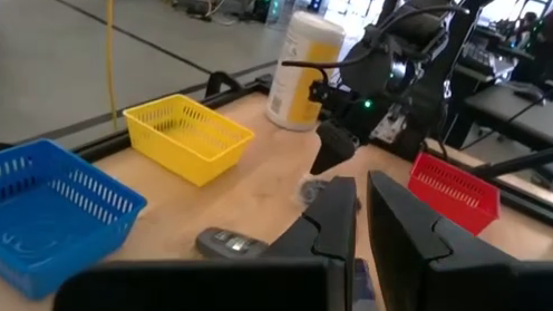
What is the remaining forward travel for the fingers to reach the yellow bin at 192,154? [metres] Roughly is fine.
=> That'd be 0.32 m.
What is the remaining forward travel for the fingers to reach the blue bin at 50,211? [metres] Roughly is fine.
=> That'd be 0.22 m.
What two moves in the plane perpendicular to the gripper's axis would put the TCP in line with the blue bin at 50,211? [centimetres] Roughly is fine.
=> Go 30 cm left and 16 cm down.
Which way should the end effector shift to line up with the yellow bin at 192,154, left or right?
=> The yellow bin at 192,154? left.
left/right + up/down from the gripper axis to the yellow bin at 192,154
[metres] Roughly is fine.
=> You'd move 0.18 m left and 0.14 m down.
